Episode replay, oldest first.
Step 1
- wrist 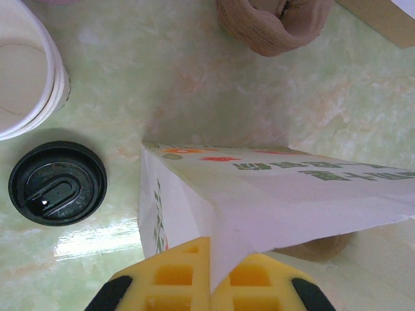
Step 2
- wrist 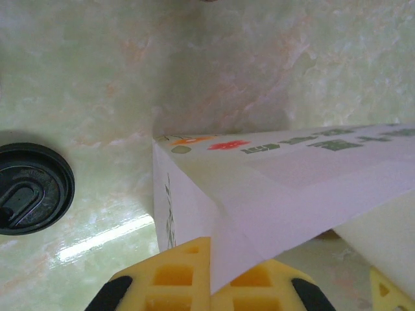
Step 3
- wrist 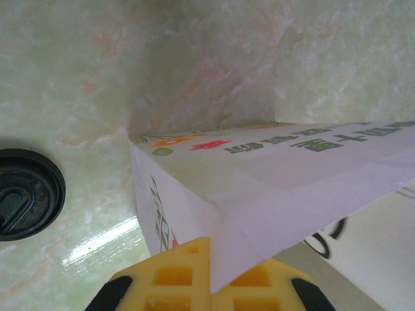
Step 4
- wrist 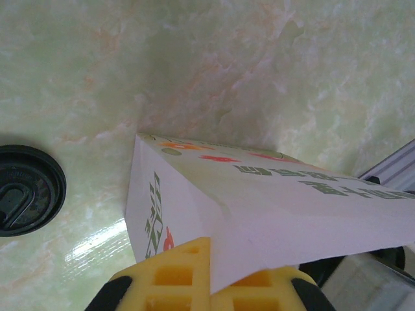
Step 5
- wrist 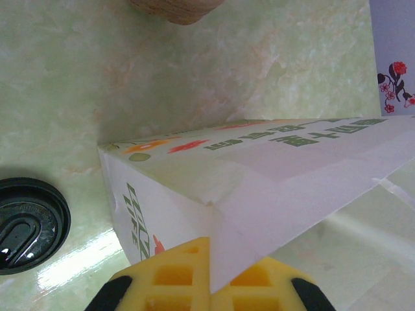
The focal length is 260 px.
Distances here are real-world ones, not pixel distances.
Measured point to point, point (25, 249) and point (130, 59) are twenty-two centimetres apart.
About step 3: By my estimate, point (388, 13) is forty-two centimetres from the camera.
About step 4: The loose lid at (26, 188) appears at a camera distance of twenty-four centimetres.
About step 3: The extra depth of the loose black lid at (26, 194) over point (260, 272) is seventeen centimetres.
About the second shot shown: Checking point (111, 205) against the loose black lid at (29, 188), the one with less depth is the loose black lid at (29, 188).
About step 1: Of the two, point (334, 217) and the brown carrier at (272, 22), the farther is the brown carrier at (272, 22).
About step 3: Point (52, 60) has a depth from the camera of twenty-five centimetres.
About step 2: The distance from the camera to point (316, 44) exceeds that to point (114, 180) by eight centimetres.
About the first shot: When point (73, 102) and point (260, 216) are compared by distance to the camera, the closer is point (260, 216).
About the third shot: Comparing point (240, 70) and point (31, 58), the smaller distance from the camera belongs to point (31, 58).
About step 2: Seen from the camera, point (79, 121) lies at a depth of twenty-seven centimetres.
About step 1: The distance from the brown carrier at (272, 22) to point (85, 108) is twenty-one centimetres.
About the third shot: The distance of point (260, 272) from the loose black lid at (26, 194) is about twenty-five centimetres.
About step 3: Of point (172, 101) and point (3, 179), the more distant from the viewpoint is point (172, 101).
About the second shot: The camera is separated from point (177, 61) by thirty centimetres.
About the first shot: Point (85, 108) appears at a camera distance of twenty-eight centimetres.
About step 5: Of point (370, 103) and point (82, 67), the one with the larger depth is point (370, 103).
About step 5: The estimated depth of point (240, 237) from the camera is seven centimetres.
